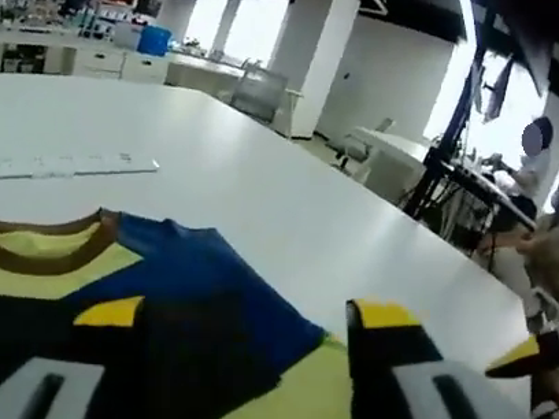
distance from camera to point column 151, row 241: 23.2 cm.
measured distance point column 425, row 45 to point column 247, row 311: 480.3 cm.
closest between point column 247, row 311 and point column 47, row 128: Point column 247, row 311.
